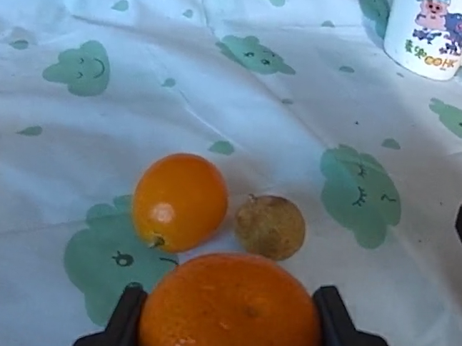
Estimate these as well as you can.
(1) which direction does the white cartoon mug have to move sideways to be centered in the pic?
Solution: left
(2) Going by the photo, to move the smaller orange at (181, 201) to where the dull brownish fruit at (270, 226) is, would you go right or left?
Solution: right
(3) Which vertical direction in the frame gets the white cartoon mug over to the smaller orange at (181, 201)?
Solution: down
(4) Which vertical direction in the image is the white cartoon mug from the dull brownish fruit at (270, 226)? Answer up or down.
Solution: up
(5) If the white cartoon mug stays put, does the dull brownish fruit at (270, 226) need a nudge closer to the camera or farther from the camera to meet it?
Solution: farther
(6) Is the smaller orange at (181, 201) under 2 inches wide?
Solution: Yes.
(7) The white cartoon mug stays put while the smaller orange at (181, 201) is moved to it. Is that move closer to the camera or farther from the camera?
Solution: farther
